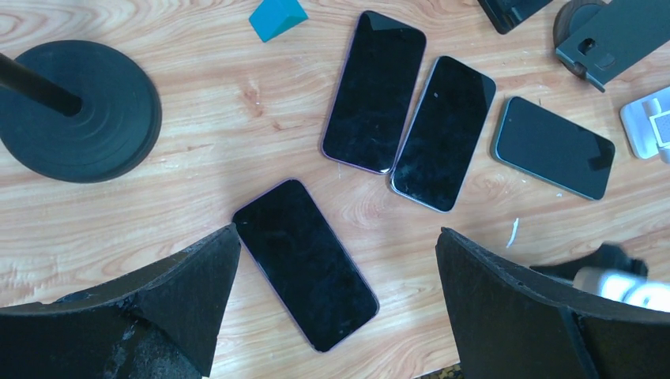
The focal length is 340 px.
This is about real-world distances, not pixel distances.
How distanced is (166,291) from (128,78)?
0.250 metres

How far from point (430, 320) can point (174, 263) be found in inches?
11.30

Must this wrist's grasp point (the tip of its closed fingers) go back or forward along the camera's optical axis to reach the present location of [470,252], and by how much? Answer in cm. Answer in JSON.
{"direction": "back", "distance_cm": 3.8}

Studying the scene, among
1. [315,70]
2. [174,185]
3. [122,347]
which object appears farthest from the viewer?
[315,70]

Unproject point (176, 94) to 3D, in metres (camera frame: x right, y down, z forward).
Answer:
(-0.141, -0.084, 0.289)

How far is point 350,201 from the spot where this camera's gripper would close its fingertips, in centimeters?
16.9

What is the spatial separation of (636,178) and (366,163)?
0.328m

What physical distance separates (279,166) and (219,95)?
0.081 m

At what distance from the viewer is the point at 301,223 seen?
0.985 ft

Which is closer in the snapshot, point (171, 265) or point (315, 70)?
point (171, 265)

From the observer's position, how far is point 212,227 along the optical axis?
0.953 feet

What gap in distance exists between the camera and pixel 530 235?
357mm

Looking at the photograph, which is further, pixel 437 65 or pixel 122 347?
pixel 437 65

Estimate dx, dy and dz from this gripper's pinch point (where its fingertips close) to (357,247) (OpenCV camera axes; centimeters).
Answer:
(1.6, 3.4, 16.8)

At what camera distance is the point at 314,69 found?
0.316 meters

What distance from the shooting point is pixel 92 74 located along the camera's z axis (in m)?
0.260

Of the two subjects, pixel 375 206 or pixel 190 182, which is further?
pixel 375 206

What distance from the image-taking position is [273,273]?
0.293 meters

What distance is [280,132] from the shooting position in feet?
1.006

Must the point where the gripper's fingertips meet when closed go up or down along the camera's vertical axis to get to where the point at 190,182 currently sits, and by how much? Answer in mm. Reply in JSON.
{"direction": "up", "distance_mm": 26}

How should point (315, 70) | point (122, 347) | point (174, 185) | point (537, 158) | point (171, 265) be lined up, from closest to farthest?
point (122, 347), point (171, 265), point (174, 185), point (315, 70), point (537, 158)

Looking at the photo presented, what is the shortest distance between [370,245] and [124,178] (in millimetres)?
219

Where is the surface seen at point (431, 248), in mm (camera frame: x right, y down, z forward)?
(88, 54, 333)

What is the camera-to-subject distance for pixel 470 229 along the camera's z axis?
1.124ft

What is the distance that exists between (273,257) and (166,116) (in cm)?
15.0

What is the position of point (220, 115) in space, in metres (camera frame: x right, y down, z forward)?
(-0.105, -0.067, 0.296)

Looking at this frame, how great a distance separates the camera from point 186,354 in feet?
0.316
